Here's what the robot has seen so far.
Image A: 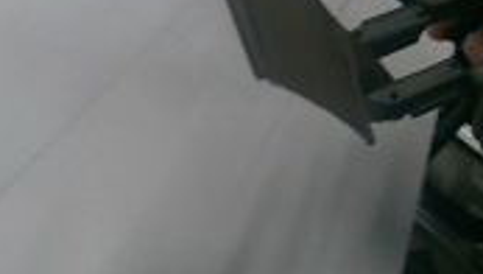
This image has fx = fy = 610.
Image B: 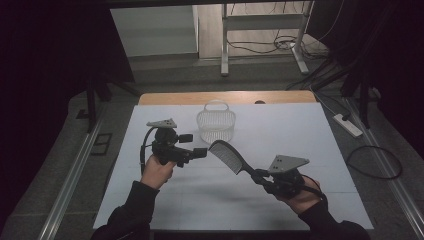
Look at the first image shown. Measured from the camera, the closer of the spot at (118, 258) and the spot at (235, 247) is the spot at (118, 258).
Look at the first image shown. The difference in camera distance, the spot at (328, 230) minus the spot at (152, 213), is 2.7 inches.
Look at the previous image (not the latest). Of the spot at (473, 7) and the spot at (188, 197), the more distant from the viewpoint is the spot at (188, 197).
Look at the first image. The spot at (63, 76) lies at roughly 12.3 inches from the camera.
